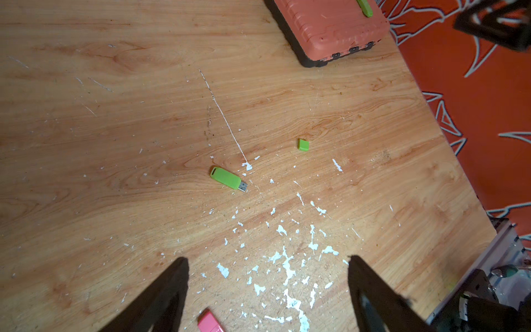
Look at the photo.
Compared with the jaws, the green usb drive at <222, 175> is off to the left.
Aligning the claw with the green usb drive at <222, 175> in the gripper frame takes 2.7 in left and 2.1 in down.
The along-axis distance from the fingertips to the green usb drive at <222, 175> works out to 6.7 in.
